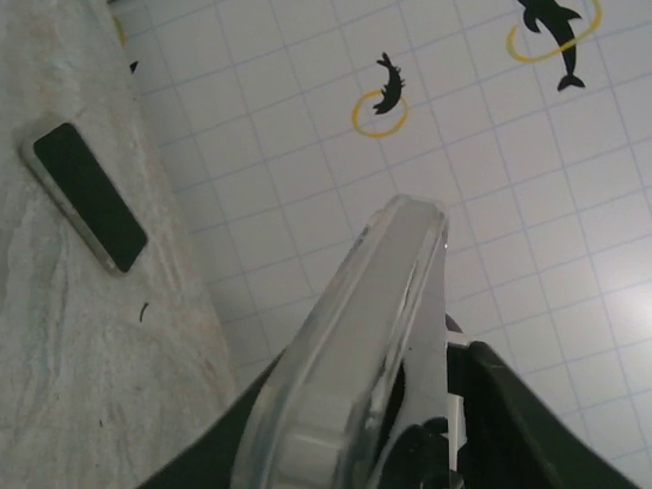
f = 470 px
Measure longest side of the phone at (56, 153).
My estimate is 152 mm.
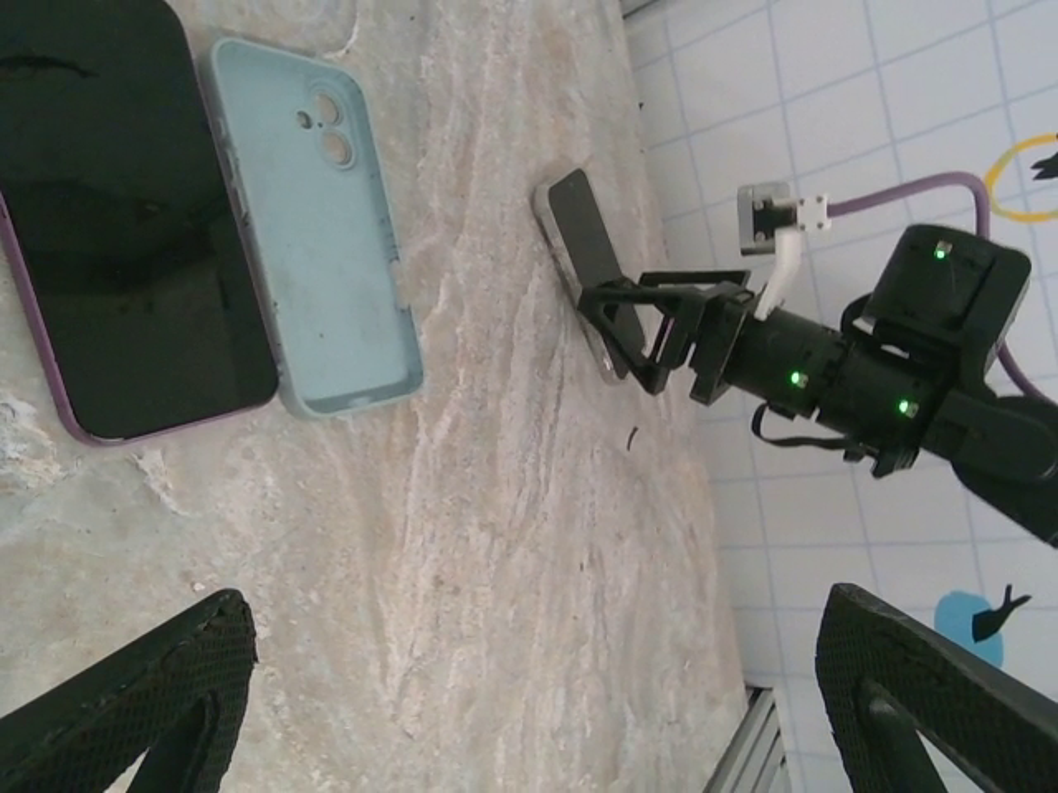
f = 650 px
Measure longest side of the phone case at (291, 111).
My estimate is 154 mm.
